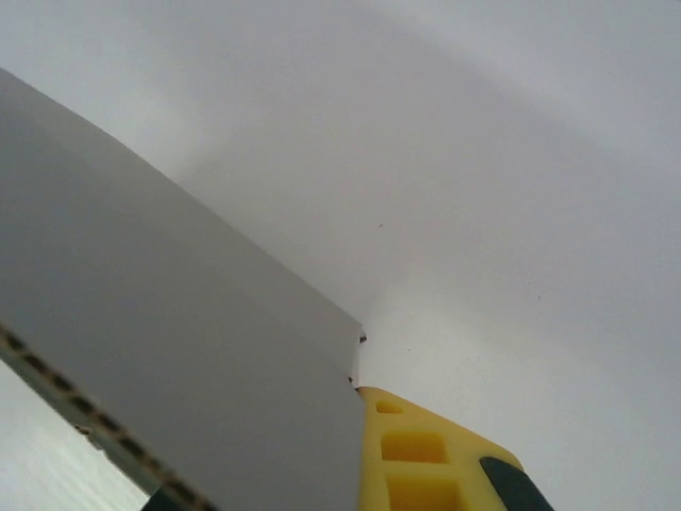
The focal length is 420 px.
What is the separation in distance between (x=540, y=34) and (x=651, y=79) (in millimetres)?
74

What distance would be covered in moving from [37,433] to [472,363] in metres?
0.236

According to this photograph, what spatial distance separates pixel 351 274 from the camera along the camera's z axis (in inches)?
9.28

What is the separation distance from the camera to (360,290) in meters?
0.234

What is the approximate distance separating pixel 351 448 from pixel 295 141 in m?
0.214

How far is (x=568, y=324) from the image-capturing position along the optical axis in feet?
0.747

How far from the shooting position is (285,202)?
0.245 metres

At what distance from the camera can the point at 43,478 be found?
0.215 metres

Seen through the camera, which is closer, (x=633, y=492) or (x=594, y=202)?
(x=633, y=492)

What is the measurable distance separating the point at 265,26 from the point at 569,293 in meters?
0.250

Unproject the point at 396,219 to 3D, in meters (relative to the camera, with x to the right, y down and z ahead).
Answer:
(0.031, -0.020, 0.242)

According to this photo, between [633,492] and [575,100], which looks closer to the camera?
[633,492]

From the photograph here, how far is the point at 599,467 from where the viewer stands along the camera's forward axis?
212 millimetres

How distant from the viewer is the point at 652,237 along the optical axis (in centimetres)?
23.7

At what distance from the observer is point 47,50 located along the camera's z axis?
0.884 ft

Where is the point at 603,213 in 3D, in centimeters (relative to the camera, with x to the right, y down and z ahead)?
(15.2, -2.4, 24.0)

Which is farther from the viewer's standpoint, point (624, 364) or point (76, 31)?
point (76, 31)
